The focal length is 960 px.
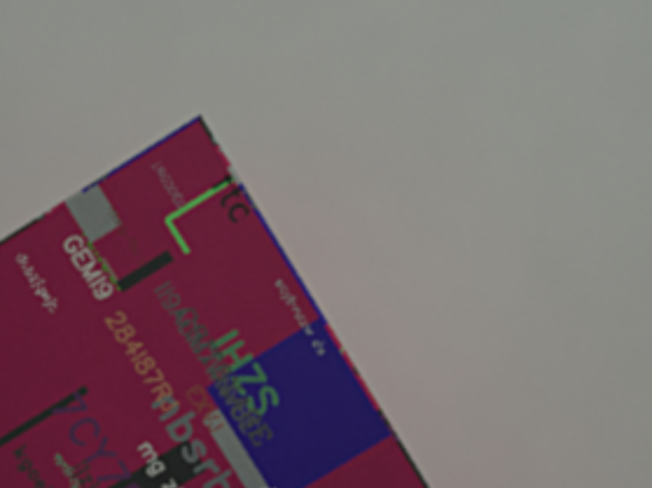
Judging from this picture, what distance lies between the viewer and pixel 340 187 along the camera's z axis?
0.214 m

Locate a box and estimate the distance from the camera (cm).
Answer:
(66, 442), 14.6 cm

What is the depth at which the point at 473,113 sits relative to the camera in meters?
0.216

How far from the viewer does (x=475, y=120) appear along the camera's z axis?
0.709ft

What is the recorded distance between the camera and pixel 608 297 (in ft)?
0.710

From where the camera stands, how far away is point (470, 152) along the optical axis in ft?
0.708

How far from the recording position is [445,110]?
0.708 feet
